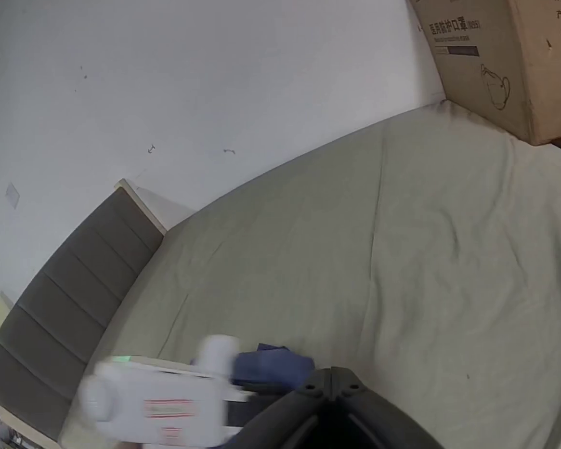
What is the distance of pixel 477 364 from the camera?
8.16 inches

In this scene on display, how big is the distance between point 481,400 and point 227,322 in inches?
17.48

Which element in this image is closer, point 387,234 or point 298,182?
point 387,234

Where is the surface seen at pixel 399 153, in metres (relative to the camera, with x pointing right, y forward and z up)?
(0.313, 0.679, 0.199)

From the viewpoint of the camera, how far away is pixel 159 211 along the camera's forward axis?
1.421 m

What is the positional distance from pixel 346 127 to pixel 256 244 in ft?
2.189

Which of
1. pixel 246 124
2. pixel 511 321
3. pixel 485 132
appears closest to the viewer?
pixel 511 321

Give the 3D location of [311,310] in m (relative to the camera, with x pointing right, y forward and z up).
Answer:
(0.046, 0.410, -0.134)

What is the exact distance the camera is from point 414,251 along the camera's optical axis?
1.264ft

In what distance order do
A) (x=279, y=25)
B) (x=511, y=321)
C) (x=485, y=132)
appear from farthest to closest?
(x=279, y=25) → (x=485, y=132) → (x=511, y=321)

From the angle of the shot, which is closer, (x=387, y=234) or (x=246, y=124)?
(x=387, y=234)

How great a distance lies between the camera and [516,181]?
36.7 centimetres

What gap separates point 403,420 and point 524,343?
0.874 feet

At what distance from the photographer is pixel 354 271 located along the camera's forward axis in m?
0.426

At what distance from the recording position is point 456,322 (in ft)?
0.853

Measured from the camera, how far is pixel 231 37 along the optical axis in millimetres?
925

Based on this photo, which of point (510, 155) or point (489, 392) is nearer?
point (489, 392)

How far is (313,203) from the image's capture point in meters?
0.704

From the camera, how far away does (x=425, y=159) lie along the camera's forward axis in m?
0.592

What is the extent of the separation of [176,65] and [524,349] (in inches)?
52.99

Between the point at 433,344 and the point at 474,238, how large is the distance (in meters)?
0.184

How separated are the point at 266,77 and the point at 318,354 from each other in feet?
3.335

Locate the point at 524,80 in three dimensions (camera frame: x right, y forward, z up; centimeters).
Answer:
(47.9, 36.2, 32.7)
